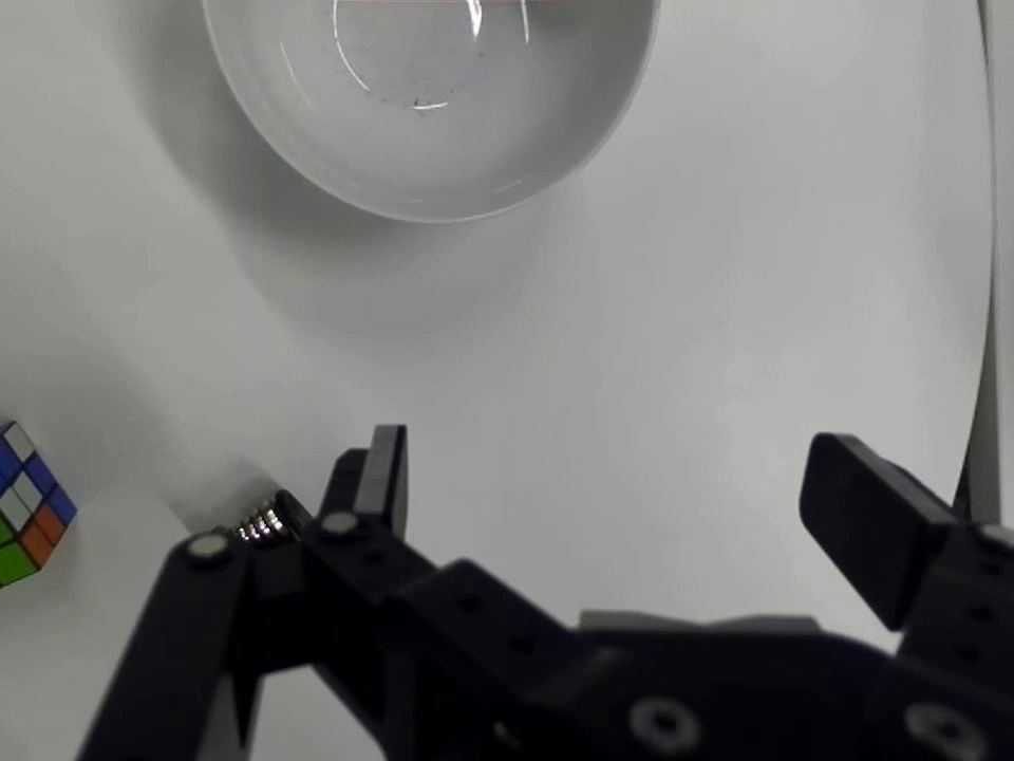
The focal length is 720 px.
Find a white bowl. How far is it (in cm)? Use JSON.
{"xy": [435, 115], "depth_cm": 31.4}
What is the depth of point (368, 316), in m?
0.35
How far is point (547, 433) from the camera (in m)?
0.39
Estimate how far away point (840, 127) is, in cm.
36.3
